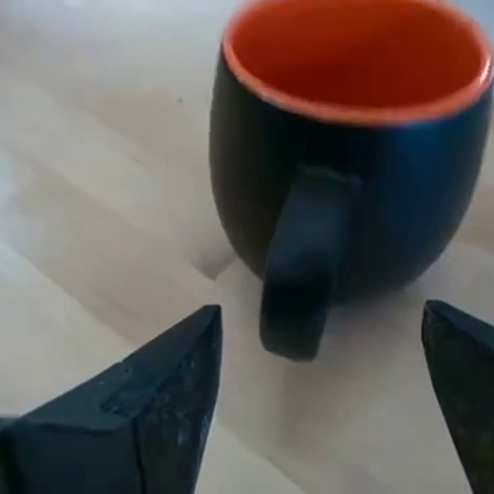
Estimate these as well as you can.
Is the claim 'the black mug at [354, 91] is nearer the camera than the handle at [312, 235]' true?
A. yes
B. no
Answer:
B
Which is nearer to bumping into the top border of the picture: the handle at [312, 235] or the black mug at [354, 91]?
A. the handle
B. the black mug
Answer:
B
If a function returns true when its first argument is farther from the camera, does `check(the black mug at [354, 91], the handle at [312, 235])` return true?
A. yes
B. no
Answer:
A
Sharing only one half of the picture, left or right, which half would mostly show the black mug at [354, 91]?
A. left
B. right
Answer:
B
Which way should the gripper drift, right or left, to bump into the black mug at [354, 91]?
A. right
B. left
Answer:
A
